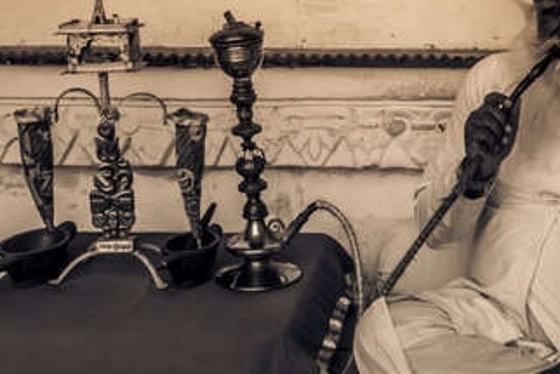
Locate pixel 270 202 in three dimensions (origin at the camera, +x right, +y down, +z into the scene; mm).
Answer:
(-32, 53, 5129)

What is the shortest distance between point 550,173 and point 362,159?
843 millimetres

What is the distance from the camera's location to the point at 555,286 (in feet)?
13.9

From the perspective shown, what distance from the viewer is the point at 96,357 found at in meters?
4.12

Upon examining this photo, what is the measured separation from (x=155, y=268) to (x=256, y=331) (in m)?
0.43

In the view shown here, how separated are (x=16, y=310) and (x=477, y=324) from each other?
1.30m

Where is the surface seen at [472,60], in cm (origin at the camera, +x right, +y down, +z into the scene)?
(62, -41, 481)

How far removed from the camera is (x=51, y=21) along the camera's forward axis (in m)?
5.14

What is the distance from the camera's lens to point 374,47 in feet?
16.2

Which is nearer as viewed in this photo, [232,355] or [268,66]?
[232,355]

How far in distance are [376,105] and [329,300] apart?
75 centimetres

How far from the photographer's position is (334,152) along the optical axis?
4.99 meters

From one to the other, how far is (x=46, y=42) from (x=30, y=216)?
636mm

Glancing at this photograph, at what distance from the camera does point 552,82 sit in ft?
14.0

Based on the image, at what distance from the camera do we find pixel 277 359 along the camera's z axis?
4057 mm

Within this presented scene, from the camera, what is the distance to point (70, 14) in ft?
16.8

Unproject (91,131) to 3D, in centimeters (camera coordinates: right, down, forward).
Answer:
(-65, -19, 516)

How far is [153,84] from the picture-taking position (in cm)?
507

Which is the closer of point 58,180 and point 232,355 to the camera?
point 232,355

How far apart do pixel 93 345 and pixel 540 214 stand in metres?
1.32
